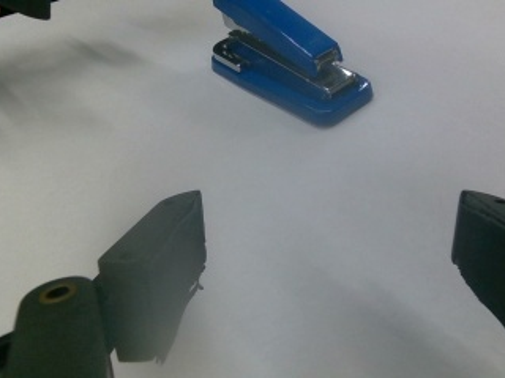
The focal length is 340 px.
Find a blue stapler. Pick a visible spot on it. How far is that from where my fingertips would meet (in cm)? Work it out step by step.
Where the fingertips would meet: at (324, 208), depth: about 11.2 cm
Blue stapler: at (278, 57), depth: about 22.9 cm
Forward = object depth - fingertip depth = 22.9 - 11.2 = 11.7 cm
Right of the fingertips: about -2.2 cm
Down from the fingertips: about -9.5 cm
Straight-line distance = sqrt(forward^2 + right^2 + down^2) = sqrt(11.7^2 + (-2.2)^2 + (-9.5)^2) = 15.2 cm
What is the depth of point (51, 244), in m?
0.175
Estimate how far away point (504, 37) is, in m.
0.256
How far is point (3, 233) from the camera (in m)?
0.184
